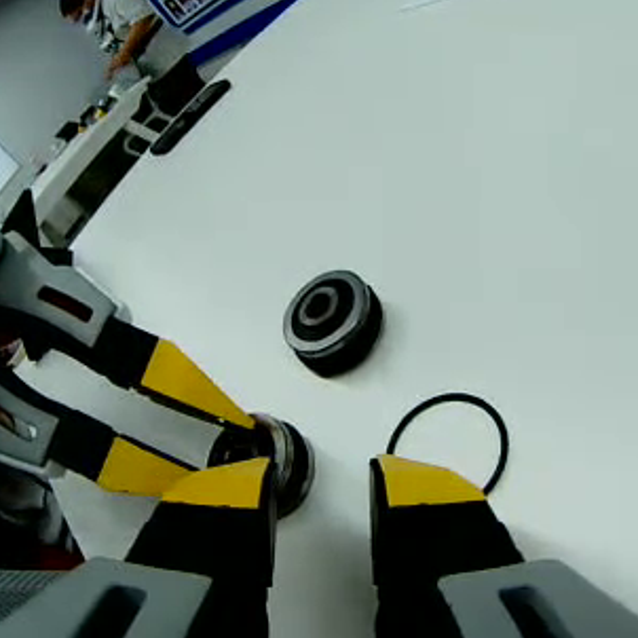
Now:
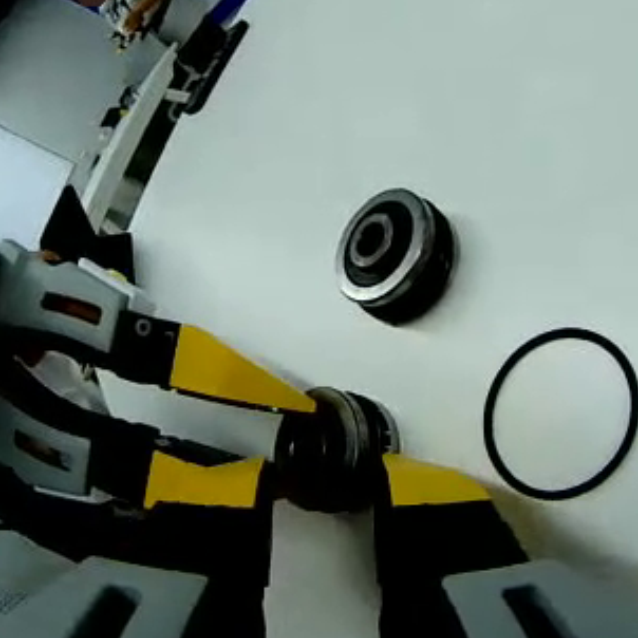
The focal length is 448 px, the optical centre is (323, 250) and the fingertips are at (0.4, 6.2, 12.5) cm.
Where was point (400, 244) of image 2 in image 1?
[341, 313]
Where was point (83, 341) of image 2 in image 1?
[70, 332]
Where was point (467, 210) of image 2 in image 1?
[397, 297]
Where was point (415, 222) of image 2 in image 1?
[355, 299]
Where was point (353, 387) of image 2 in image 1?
[280, 416]
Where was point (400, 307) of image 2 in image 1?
[331, 361]
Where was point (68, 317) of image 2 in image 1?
[60, 310]
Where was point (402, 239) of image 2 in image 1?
[343, 310]
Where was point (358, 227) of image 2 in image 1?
[308, 294]
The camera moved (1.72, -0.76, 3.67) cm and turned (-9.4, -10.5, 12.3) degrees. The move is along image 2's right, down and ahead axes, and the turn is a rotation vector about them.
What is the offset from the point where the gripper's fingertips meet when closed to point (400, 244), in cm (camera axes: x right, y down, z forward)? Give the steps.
In image 1: (341, 313)
Lens distortion: small
Without the rotation = (341, 313) rotated by (9.4, 10.5, -12.3) degrees = (429, 226)
Disparity in x = 429 - 400 = 29 px
Pixels from centre = 429 - 323 = 106 px
Depth = (focal length * move right - pixels from centre * move ahead) / disparity = (448 * 1.72 - 106 * 3.67) / 29 = (770.56 - 389.02) / 29 = 381.54 / 29 = 13.2 cm
Right of the camera = (x - centre x) * depth / focal length = (400 - 323) * 13.2 / 448 = 2.3 cm
Down from the camera = (y - centre y) * depth / focal length = (244 - 250) * 13.2 / 448 = -0.2 cm
Offset = (right, down, depth) - fingertips = (2.3, -0.2, 13.2) - (0.4, 6.2, 12.5) = (1.9, -6.4, 0.7) cm
Would closing now pinch that exact spot? no
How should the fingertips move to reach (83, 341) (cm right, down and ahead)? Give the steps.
In image 1: (70, 332)
Lens distortion: large, but it has little effect on this depth
Without the rotation = (70, 332) rotated by (9.4, 10.5, -12.3) degrees = (186, 293)
Disparity in x = 186 - 83 = 103 px
Pixels from centre = 186 - 323 = -137 px
Depth = (focal length * move right - pixels from centre * move ahead) / disparity = (448 * 1.72 - (-137) * 3.67) / 103 = (770.56 - (-502.79)) / 103 = 1273.35 / 103 = 12.4 cm
Right of the camera ≈ -7.6 cm
Down from the camera ≈ 2.8 cm
Offset = (right, down, depth) - fingertips = (-7.6, 2.8, 12.4) - (0.4, 6.2, 12.5) = (-8.0, -3.4, -0.1) cm
Would closing now pinch that exact spot? no
